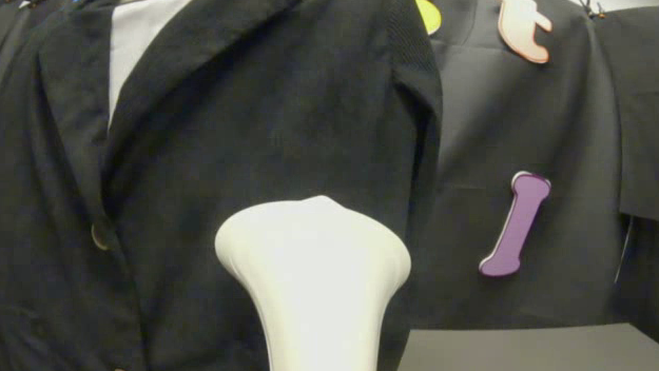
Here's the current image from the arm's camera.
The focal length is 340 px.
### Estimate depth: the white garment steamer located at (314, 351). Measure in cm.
about 10.4 centimeters

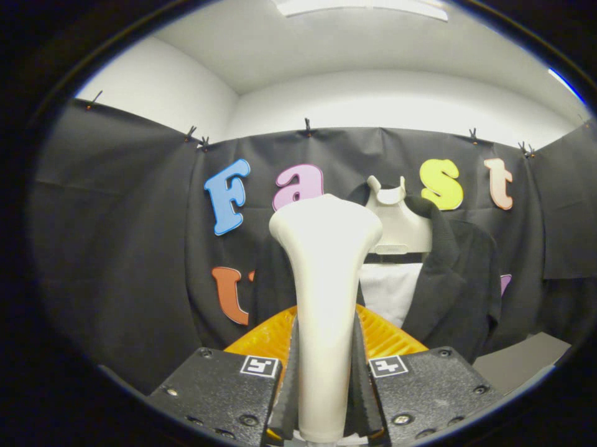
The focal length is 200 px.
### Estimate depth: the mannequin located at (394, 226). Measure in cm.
about 26.9 centimeters

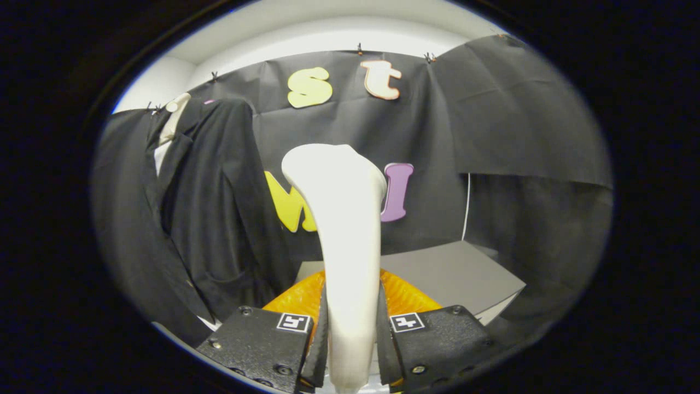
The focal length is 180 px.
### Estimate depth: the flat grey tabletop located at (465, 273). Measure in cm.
about 33.6 centimeters

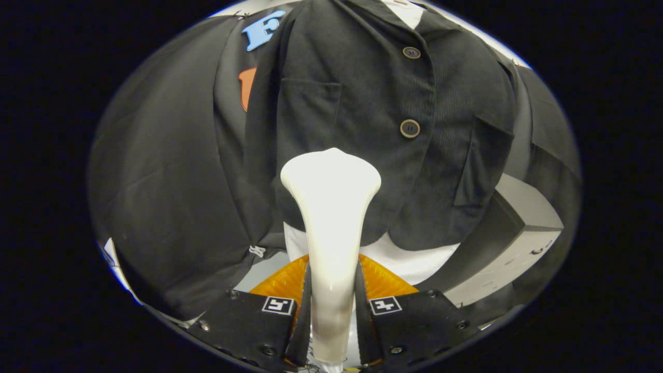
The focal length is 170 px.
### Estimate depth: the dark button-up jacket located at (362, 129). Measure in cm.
about 18.3 centimeters

